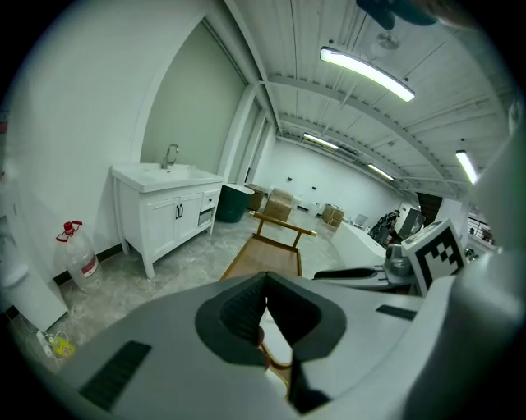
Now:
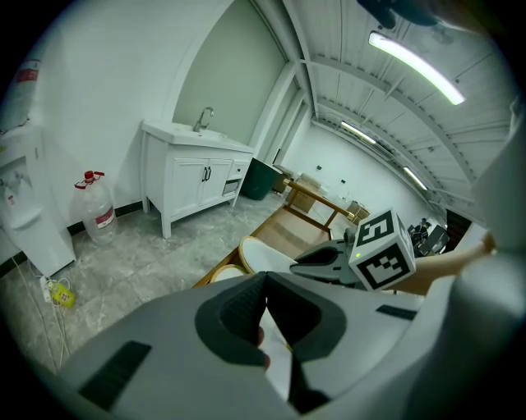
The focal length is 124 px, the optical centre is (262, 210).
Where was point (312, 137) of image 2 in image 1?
[279, 151]
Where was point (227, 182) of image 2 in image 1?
[200, 213]
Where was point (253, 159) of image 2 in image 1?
[223, 186]
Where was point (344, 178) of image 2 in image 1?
[315, 185]
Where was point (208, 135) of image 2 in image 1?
[176, 171]
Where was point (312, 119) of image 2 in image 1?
[277, 134]
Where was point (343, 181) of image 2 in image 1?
[314, 188]
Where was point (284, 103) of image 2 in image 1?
[248, 124]
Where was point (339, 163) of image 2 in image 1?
[307, 172]
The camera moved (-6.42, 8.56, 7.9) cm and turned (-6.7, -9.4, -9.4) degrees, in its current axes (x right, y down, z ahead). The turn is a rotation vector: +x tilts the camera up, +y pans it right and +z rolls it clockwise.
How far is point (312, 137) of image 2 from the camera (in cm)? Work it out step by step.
In image 1: (279, 151)
Lens distortion: too large to triangulate
Depth by eye ≈ 409.2 cm
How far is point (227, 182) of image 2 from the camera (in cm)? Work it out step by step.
In image 1: (200, 213)
Lens distortion: small
Corrected for the turn = (200, 213) rotated by (6.7, 9.4, 9.4) degrees = (225, 191)
Parallax in y = 191 - 182 = 9 px, too small to triangulate
Depth by eye ≈ 124.0 cm
